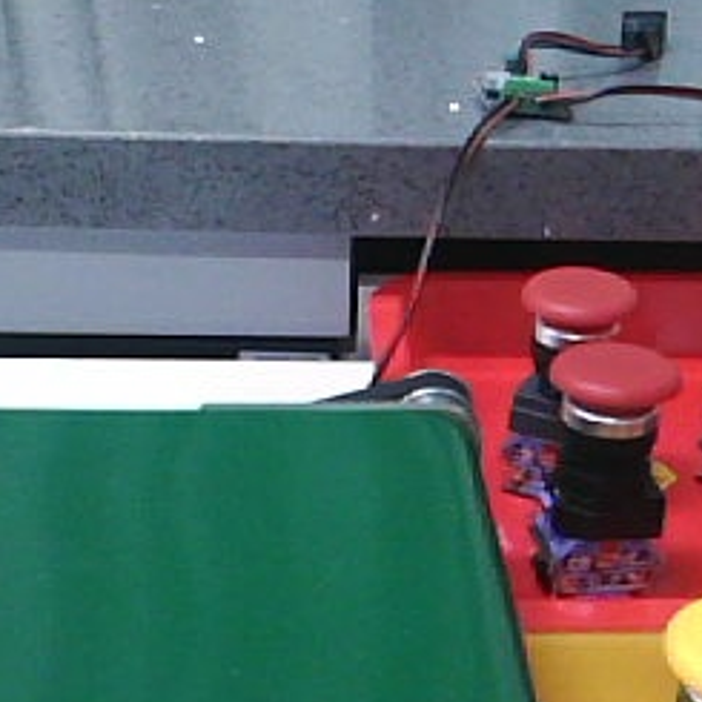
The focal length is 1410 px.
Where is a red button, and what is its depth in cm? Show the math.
Position in the image: (571, 296)
Opposite edges: (522, 299), (637, 299)
Span in pixels = 637 - 522 = 115 px
Physical span ~ 3.7 cm
Depth = focal length * physical span / span in pixels = 1410 * 3.7 / 115 = 45.4 cm
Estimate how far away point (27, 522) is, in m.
0.344
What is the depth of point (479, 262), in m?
0.576
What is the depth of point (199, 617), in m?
0.312
